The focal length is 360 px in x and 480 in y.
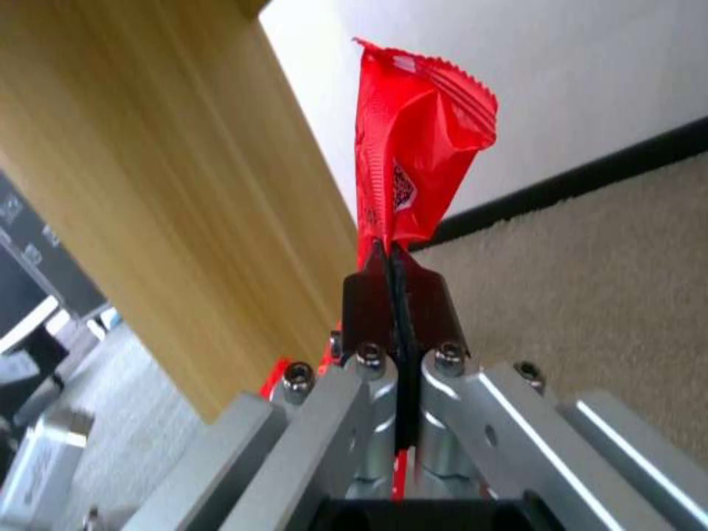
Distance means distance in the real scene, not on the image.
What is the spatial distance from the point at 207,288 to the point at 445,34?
0.554 m

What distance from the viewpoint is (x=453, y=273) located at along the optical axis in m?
0.792

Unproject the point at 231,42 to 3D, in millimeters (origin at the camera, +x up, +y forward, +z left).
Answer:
(224, 478, 171)

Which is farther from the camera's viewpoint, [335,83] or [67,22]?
[335,83]

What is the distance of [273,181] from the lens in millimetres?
498

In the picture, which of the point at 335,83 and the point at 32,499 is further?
the point at 335,83

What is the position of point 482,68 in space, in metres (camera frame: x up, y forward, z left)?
(0.279, 0.677, -0.237)

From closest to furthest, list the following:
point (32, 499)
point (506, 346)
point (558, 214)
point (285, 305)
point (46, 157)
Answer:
point (32, 499)
point (46, 157)
point (285, 305)
point (506, 346)
point (558, 214)

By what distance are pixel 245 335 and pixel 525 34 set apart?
60.4 centimetres

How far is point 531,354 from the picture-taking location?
0.563 metres

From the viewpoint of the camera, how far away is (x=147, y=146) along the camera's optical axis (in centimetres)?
36.4

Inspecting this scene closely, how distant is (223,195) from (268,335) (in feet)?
0.461

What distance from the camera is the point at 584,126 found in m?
0.667

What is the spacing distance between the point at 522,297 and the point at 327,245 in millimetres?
360

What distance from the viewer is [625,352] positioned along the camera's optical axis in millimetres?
488

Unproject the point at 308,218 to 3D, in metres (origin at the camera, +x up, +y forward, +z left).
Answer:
(0.052, 0.545, 0.075)

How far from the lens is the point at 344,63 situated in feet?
2.507

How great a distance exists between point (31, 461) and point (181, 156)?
290mm

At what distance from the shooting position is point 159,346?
1.123 feet

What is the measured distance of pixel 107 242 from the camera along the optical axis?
320mm

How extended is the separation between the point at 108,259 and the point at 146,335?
0.201ft

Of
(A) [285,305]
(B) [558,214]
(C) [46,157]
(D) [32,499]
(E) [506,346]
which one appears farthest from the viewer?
(B) [558,214]

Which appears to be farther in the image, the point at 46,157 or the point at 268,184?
the point at 268,184
